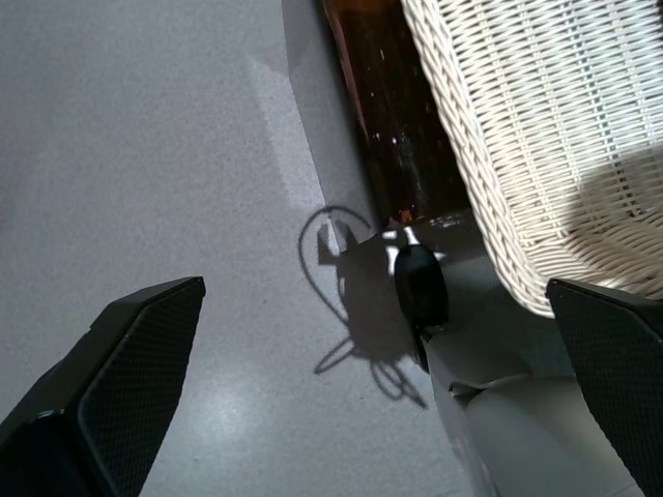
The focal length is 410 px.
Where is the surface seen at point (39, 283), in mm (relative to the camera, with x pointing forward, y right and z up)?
(716, -520, -51)

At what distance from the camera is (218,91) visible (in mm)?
651

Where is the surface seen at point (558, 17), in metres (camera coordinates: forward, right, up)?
(0.259, 0.148, 0.154)

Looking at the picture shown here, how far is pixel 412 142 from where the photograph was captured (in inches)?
9.87

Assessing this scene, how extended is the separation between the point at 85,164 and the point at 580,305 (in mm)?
791

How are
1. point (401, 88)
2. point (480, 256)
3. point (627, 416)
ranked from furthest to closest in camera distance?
point (480, 256)
point (401, 88)
point (627, 416)

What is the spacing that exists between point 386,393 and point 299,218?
0.30 metres

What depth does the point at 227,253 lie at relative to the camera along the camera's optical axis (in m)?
0.66

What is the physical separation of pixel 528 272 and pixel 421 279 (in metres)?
0.39

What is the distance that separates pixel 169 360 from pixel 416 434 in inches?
24.35

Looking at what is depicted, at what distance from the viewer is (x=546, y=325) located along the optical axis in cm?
59.6

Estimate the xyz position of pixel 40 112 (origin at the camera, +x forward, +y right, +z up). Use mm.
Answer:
(708, -514, 253)

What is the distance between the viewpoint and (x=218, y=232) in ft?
2.16

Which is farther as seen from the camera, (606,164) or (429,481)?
(429,481)

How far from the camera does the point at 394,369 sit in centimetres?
63.1

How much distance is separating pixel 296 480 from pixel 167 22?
78.4 cm

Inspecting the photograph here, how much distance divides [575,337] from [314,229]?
21.66 inches

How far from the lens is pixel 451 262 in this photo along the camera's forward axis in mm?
619

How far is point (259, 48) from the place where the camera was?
63.8 centimetres

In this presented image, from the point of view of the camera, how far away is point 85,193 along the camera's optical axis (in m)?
0.70

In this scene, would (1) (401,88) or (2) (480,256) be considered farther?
(2) (480,256)

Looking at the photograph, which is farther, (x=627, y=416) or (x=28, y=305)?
(x=28, y=305)

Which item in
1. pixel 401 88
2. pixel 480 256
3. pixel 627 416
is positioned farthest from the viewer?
pixel 480 256
